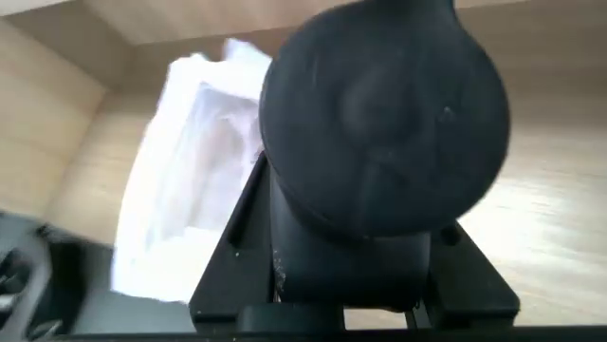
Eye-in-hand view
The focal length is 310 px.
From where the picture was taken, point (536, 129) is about 36.5 cm away.
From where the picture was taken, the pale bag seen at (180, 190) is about 49.0 cm away.
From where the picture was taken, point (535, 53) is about 40.1 cm away.
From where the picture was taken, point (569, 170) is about 33.7 cm away.
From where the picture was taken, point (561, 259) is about 31.0 cm away.
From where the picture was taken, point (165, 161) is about 45.0 cm away.
